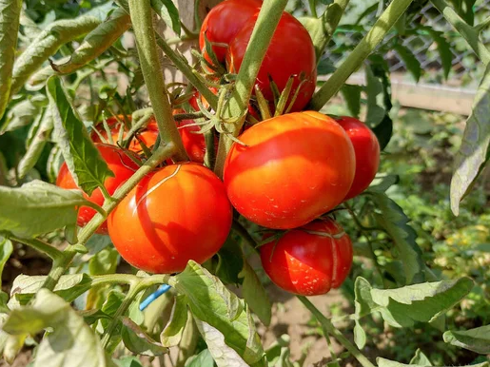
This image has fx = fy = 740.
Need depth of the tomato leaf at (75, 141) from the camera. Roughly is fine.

Close to 16 in.

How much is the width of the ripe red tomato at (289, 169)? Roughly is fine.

Maybe 3 in.

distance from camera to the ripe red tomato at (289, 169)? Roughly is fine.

Depth: 17 in.

